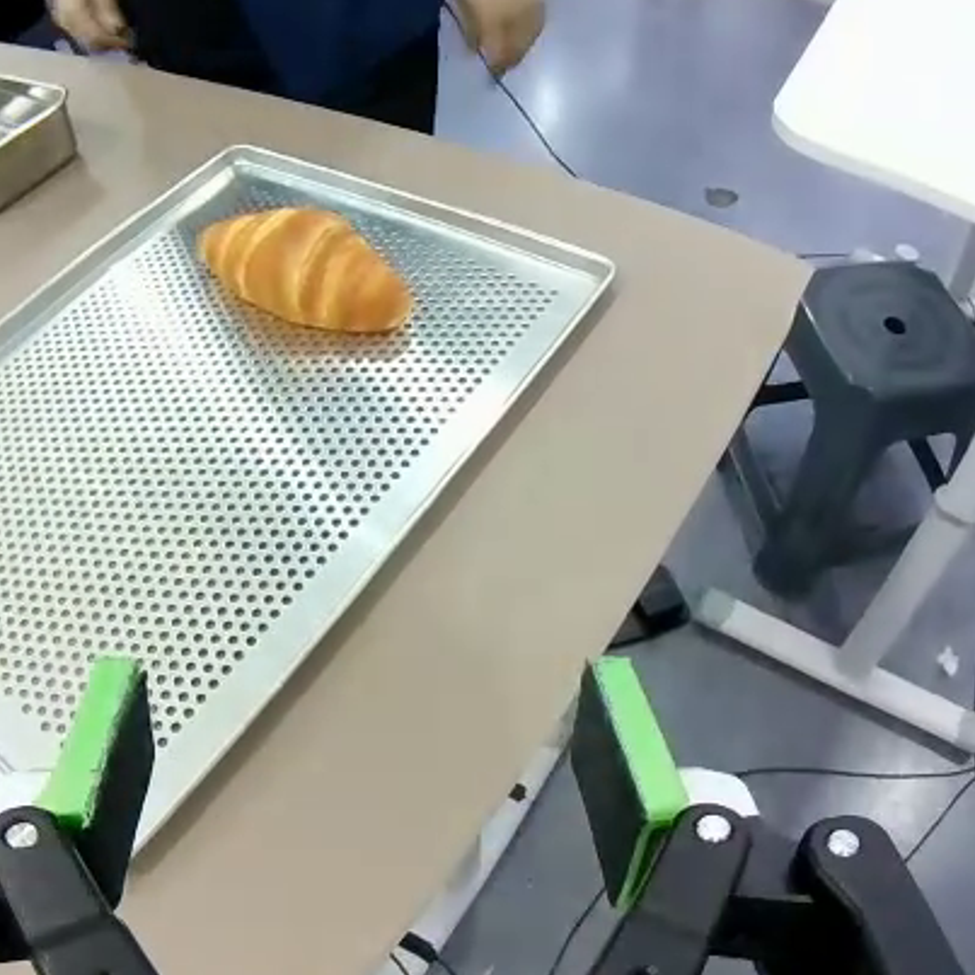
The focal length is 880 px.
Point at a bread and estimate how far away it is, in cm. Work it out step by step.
Position in the image: (298, 264)
Endpoints: (295, 323), (318, 209)
Size in the image = √((318 - 295)² + (323 - 209)²) = 116 px
Actual size ≈ 6.7 cm
Depth = focal length × actual size / size in the image = 880 × 6.7 / 116 = 50.8 cm
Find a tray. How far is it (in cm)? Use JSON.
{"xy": [158, 472], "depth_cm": 43.6}
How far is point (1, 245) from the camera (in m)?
0.601
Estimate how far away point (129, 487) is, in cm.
43.3
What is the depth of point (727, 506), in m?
1.369
